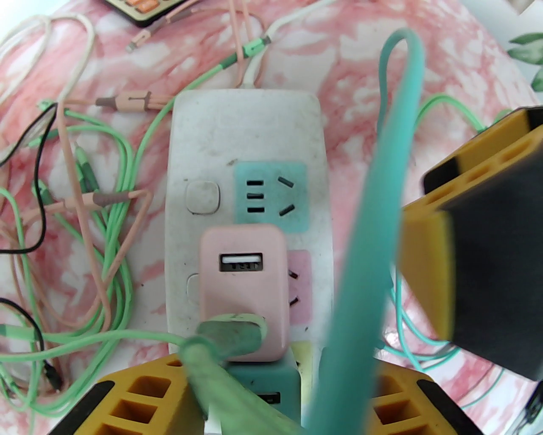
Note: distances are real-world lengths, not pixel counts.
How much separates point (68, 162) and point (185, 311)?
0.399 feet

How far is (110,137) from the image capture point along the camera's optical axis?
160 millimetres

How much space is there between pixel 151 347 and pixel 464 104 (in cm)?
31.0

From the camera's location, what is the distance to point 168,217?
0.411ft

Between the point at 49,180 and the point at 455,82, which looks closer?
the point at 49,180

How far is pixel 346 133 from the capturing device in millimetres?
174

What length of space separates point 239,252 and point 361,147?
5.07 inches

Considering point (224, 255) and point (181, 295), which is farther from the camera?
point (181, 295)

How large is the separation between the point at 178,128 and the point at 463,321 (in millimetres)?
138

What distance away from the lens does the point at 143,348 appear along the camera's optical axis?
0.141 meters

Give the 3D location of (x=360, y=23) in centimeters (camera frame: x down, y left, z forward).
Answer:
(-17.4, -8.7, 19.7)

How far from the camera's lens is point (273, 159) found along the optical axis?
134mm

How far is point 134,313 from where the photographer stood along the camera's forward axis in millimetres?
144

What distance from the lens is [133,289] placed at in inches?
5.76

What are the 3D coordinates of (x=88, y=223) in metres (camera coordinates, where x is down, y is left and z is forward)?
(0.003, 0.105, 0.149)

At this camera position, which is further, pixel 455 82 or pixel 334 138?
pixel 455 82

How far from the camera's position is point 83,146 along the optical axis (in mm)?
158

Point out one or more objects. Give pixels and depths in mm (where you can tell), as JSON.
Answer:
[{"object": "teal plug", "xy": [258, 383], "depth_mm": 74}, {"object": "teal cable", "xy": [373, 204]}, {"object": "white power strip", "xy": [245, 128], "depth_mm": 136}, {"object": "pink USB plug", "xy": [244, 289], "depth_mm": 77}]
